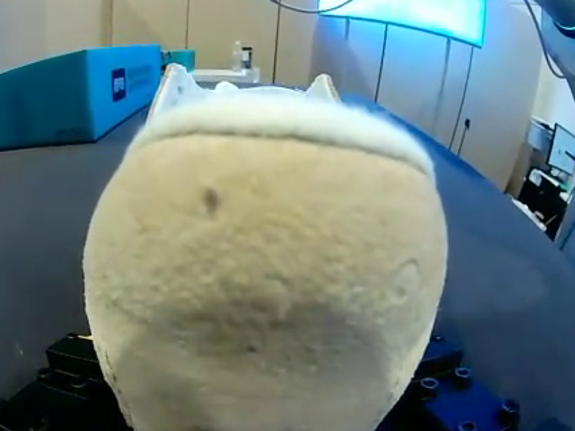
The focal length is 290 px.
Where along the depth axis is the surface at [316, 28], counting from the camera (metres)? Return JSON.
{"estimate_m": 1.803}
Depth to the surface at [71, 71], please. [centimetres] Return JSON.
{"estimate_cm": 26.6}
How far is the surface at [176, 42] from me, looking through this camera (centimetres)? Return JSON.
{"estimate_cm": 194.9}
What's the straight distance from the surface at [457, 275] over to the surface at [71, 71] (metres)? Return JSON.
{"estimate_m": 0.495}
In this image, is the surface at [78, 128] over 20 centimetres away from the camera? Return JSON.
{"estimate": true}
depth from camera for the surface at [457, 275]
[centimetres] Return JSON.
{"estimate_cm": 19.4}
